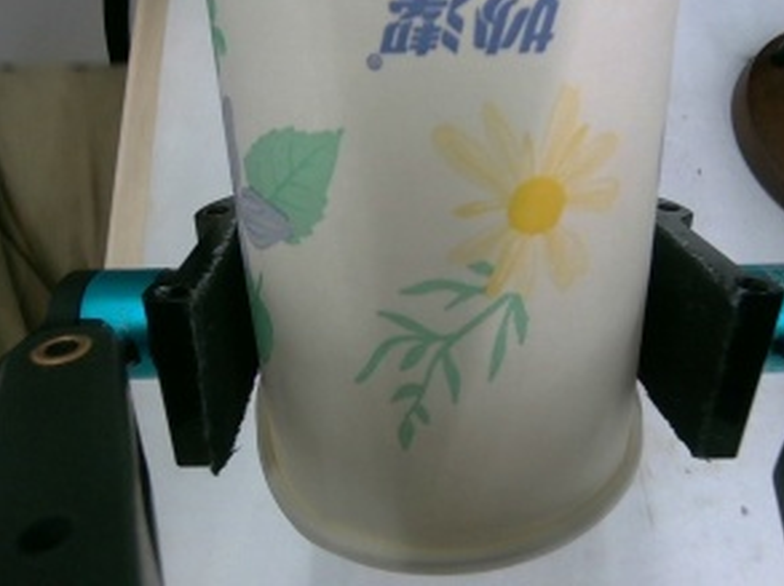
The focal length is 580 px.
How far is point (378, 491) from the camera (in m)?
0.08
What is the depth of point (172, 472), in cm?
17.7
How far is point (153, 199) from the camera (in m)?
0.21
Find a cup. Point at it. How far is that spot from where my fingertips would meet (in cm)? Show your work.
Where the fingertips would meet: at (435, 298), depth ~ 11.2 cm
Cup: at (442, 73), depth ~ 6.3 cm
Ahead = object depth - fingertip depth = 6.3 - 11.2 = -4.9 cm
Right of the fingertips ~ -0.3 cm
Down from the fingertips ~ -2.7 cm
Distance = sqrt(ahead**2 + right**2 + down**2) = sqrt((-4.9)**2 + (-0.3)**2 + (-2.7)**2) = 5.6 cm
